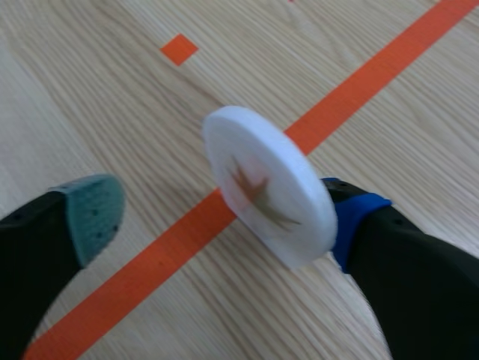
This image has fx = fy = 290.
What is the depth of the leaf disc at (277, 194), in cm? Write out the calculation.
Actual span ≈ 5.8 cm
Endpoints: (209, 114), (326, 251)
Span in the image = √((326 − 209)² + (251 − 114)²) = 180 px
Depth = focal length × actual span ÷ span in the image = 290 × 5.8 ÷ 180 = 9.3 cm
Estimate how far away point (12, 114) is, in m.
0.183
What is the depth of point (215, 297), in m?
0.144
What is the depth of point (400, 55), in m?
0.187
